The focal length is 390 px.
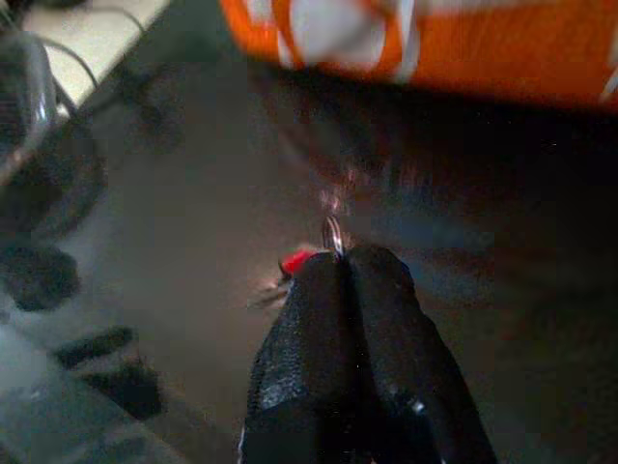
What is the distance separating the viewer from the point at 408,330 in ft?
0.210

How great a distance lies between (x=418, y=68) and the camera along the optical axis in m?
0.143

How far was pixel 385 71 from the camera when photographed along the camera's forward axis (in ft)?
0.496

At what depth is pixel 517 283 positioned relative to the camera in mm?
125

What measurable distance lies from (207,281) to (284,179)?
51 mm

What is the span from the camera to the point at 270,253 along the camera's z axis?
0.145m

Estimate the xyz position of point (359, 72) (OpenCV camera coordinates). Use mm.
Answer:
(21, -64, 160)

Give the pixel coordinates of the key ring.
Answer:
(333, 235)

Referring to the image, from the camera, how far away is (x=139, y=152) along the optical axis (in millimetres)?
179

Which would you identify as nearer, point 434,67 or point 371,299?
point 371,299

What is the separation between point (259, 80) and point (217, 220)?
0.073 meters

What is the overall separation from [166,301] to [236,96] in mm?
98

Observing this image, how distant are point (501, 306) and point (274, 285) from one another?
76mm

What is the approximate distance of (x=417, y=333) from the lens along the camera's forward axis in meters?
0.064

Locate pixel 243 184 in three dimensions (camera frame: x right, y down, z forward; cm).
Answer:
(-2.7, -1.8, 16.1)

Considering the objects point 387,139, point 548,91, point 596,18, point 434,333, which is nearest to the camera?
point 434,333

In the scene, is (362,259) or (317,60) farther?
(317,60)

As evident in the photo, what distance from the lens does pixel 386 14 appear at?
0.128 m
